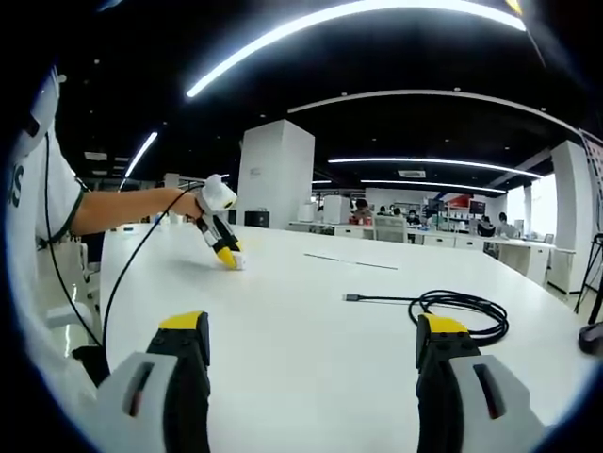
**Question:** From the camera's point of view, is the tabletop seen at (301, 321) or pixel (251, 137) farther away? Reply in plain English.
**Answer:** Of the pair pixel (251, 137) and the tabletop seen at (301, 321), the one farther out is pixel (251, 137).

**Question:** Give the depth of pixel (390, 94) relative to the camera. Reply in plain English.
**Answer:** In camera coordinates, pixel (390, 94) has a depth of 2.276 m.

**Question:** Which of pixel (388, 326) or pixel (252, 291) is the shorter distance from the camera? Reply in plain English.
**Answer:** In this photo, of pixel (388, 326) and pixel (252, 291), the one closer to the camera is pixel (388, 326).

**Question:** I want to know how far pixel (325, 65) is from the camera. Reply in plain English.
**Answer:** Pixel (325, 65) is at a depth of 1.877 m.

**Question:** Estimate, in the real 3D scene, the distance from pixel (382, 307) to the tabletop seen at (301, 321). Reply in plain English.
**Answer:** The tabletop seen at (301, 321) lies at a distance from pixel (382, 307) of about 0.128 m.

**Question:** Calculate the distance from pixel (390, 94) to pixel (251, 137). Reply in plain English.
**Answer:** The distance separating pixel (390, 94) and pixel (251, 137) is roughly 2.663 m.

